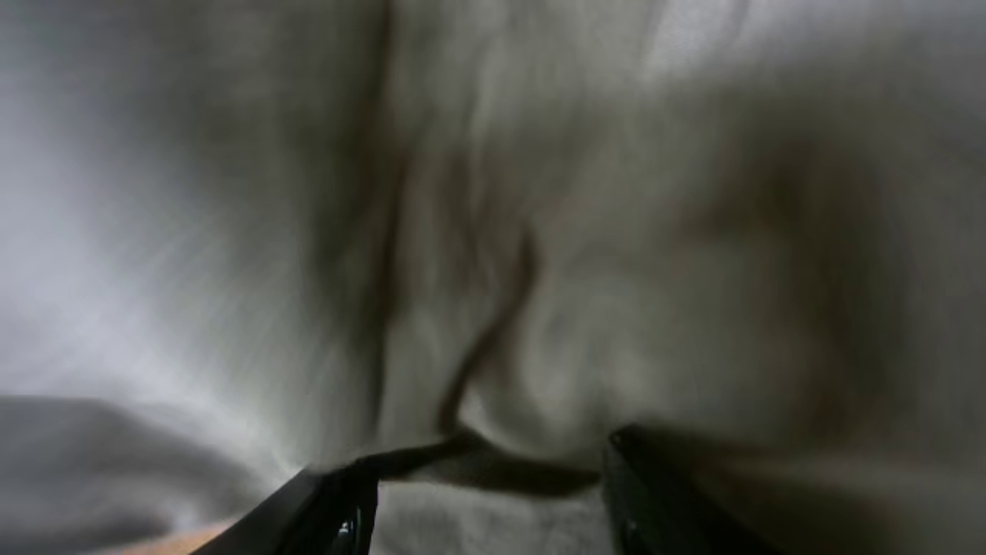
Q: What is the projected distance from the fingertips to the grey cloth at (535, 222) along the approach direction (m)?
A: 0.020 meters.
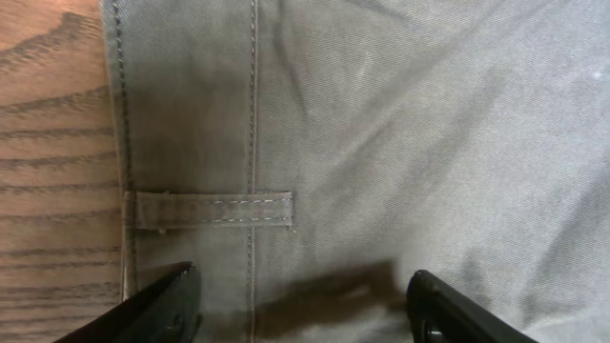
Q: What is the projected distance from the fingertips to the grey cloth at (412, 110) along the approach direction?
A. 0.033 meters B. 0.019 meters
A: A
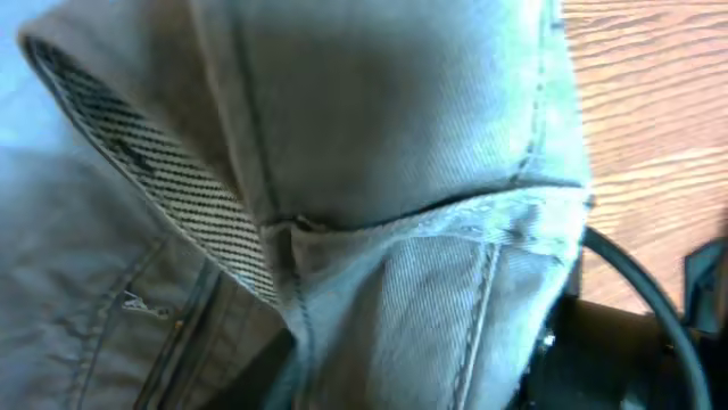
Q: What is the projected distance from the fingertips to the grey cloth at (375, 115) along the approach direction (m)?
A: 0.013 meters.
